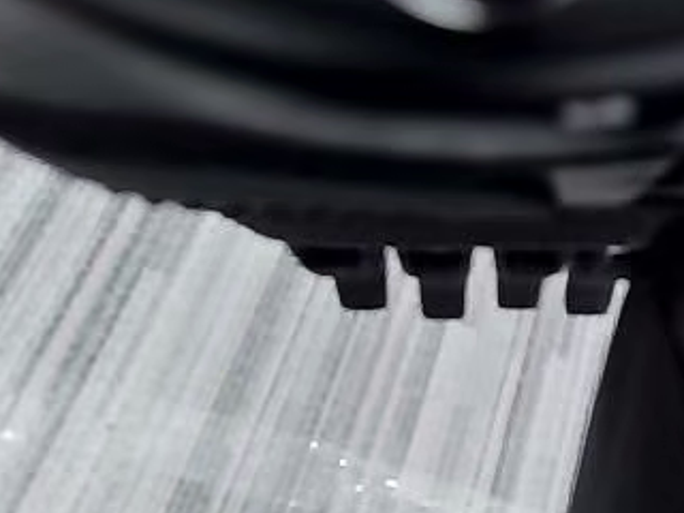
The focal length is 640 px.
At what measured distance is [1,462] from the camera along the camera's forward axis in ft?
1.75

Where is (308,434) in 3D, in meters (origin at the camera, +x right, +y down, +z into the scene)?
(-0.030, 0.155, 0.547)

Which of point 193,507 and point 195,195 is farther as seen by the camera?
point 193,507

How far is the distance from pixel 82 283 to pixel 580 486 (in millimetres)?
576

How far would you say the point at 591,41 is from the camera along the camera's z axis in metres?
0.04

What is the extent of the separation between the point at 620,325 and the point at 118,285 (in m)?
0.57

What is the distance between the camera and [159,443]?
541 mm

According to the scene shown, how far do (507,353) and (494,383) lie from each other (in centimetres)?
3.2

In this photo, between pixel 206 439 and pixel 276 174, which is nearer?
pixel 276 174

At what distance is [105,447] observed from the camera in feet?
1.77

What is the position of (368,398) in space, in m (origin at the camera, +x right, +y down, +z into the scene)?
(0.021, 0.129, 0.559)

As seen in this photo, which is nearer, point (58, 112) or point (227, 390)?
point (58, 112)

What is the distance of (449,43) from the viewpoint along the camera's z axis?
45mm

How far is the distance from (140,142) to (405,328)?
0.54 metres

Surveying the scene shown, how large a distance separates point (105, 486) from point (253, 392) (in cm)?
12.8

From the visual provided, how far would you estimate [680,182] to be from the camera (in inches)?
1.83

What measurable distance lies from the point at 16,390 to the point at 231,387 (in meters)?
0.16

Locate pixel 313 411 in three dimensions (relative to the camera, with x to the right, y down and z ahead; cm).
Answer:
(-2.6, 13.7, 55.3)

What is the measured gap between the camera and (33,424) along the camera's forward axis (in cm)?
54.5

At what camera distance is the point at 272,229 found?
0.244 feet

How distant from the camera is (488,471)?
54.2cm
